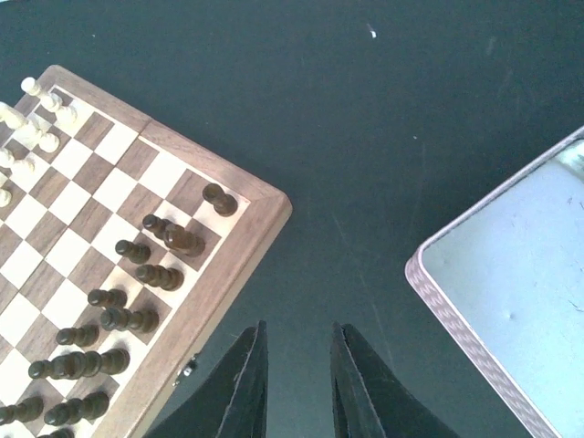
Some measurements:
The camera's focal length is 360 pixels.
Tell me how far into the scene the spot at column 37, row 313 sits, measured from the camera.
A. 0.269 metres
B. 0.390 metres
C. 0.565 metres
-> A
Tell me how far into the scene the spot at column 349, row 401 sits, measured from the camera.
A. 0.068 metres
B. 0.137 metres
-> A
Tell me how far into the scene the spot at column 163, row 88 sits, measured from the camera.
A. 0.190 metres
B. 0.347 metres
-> B
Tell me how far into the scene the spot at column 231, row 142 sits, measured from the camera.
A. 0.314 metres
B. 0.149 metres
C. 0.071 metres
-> A
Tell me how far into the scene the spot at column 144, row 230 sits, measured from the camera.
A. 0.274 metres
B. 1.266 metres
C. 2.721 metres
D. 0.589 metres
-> A
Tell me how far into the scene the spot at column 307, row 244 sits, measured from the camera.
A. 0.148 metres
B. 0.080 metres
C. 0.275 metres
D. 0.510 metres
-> C
